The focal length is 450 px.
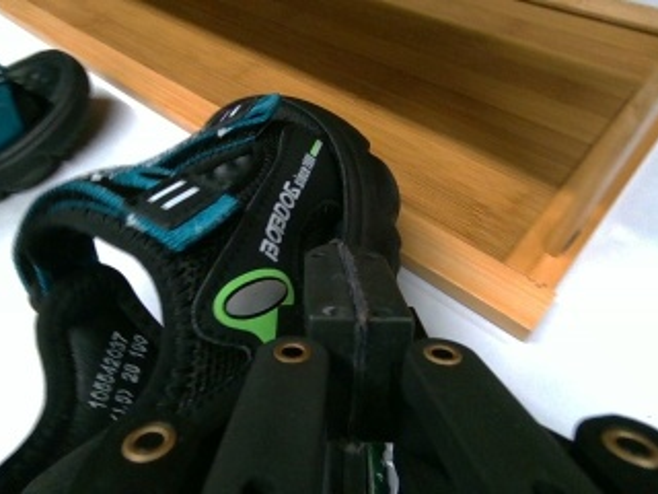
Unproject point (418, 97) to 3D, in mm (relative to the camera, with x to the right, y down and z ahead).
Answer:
(48, -81, 246)

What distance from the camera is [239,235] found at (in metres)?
0.100

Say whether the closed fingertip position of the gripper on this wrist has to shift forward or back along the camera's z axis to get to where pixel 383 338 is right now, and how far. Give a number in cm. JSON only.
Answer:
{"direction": "back", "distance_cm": 3.8}

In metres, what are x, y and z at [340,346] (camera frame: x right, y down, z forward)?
(0.002, 0.017, 0.075)

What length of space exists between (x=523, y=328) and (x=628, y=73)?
0.168m

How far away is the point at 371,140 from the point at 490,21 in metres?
0.126

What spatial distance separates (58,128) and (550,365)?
0.834 feet

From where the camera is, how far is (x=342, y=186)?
0.128 m

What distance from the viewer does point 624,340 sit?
0.170m

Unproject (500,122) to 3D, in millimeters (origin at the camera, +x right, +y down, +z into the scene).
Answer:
(85, -62, 230)

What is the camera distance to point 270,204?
0.354ft

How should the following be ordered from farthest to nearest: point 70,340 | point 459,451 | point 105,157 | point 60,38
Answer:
1. point 60,38
2. point 105,157
3. point 70,340
4. point 459,451

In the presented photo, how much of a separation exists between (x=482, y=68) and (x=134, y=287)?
217 mm

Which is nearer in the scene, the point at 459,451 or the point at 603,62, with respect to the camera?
the point at 459,451

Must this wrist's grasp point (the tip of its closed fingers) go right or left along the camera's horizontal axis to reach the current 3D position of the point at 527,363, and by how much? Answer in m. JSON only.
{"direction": "right", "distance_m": 0.071}

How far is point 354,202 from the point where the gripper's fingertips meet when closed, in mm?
21

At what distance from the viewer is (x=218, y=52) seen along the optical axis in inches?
11.26

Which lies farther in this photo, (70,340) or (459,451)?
(70,340)

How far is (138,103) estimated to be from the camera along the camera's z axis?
26.9 cm

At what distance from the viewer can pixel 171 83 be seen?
264mm

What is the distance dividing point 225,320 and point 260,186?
0.035 m

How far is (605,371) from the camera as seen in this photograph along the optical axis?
0.539ft

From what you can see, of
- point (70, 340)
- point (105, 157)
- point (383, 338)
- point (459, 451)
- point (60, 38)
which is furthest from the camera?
point (60, 38)

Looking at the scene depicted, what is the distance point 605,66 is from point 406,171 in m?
0.132

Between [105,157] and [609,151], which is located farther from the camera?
[105,157]

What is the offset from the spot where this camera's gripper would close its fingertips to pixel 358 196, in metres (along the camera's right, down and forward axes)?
(0.008, -0.020, 0.009)

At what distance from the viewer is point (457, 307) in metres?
0.181
